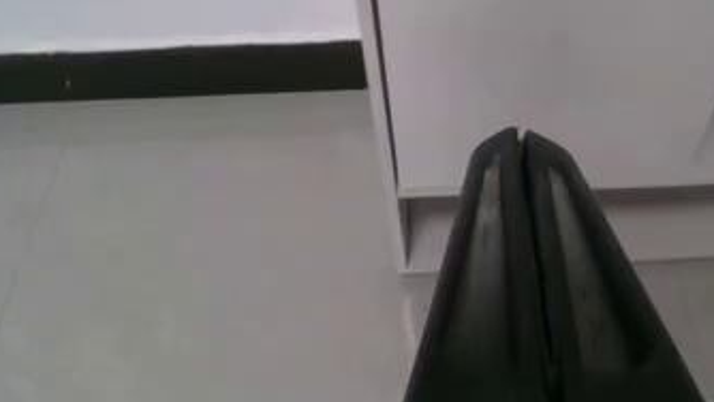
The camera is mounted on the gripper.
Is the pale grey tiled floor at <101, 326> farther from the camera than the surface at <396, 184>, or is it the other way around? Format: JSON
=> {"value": "pale grey tiled floor at <101, 326>"}
